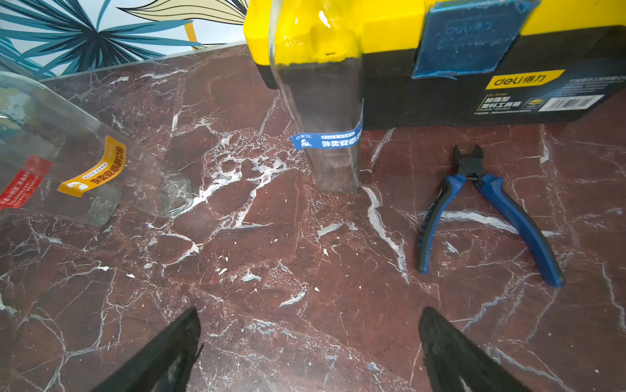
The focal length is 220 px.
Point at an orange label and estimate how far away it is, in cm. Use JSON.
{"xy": [109, 166], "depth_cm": 22.0}
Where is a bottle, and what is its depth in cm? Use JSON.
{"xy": [316, 63], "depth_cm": 12.1}
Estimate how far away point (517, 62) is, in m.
0.178
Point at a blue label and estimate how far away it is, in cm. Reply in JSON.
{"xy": [316, 140], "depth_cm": 17.9}
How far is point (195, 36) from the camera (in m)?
0.467
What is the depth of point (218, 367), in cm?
24.9
